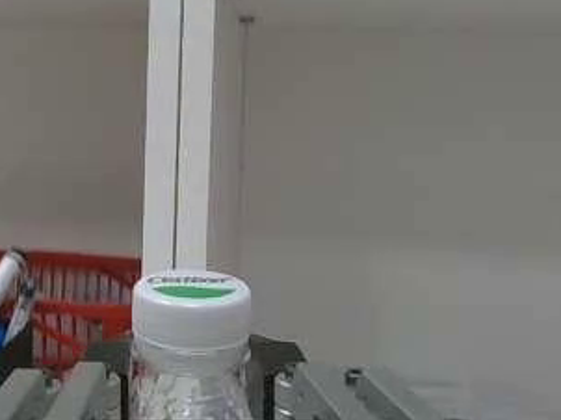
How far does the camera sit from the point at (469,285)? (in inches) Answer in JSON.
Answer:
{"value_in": 26.3}
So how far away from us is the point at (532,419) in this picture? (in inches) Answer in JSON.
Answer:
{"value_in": 25.9}
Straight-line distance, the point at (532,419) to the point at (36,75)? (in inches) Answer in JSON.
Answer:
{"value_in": 20.7}
